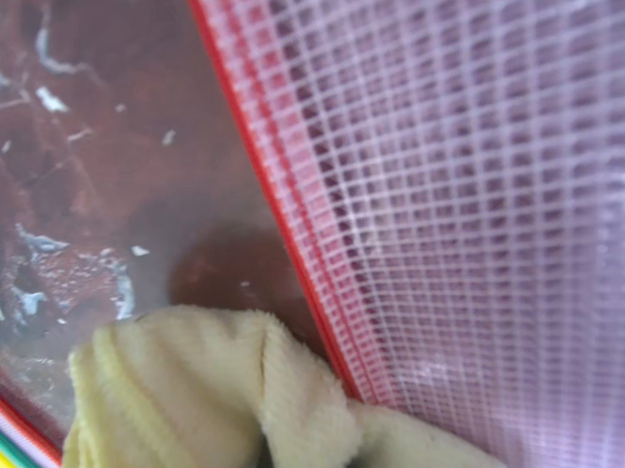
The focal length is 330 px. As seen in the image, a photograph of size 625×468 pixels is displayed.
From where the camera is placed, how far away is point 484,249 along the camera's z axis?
0.198 ft

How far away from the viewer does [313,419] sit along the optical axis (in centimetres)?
7.3

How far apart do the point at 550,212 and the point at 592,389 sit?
0.121 feet

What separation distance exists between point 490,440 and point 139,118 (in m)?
0.108

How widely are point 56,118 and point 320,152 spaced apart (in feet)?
0.225

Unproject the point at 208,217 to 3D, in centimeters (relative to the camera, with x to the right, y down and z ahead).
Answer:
(-2.5, -0.3, 7.9)

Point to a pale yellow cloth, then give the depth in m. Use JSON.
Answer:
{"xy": [182, 413], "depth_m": 0.078}

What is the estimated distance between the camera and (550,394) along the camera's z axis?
0.069 metres

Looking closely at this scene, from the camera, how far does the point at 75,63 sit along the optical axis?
0.072m

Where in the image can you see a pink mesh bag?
(502, 164)

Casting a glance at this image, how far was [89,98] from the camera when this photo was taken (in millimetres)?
75

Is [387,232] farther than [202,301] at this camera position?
No

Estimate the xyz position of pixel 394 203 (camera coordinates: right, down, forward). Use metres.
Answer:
(0.015, -0.005, 0.062)

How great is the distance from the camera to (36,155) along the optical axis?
91mm

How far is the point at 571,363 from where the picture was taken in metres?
0.064

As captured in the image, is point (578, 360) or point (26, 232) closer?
point (578, 360)

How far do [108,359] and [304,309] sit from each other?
0.166 feet

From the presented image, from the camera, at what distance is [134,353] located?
0.081 m

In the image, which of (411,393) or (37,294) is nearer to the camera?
(411,393)
